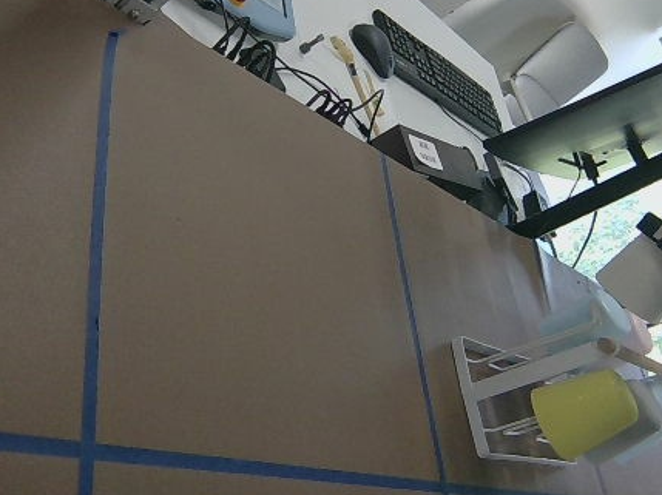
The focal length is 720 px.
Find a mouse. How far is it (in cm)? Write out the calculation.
Pixel: (371, 39)
Opposite edges: (357, 25), (393, 68)
Size in the image = √((393 − 357)² + (68 − 25)²) = 56 px
Real size ≈ 9.8 cm
Distance from the camera = focal length × real size ÷ size in the image = 720 × 9.8 ÷ 56 = 126.0 cm
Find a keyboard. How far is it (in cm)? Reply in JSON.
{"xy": [422, 67], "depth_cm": 140.4}
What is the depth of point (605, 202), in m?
1.25
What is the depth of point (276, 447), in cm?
54.8
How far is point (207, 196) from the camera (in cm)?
61.7
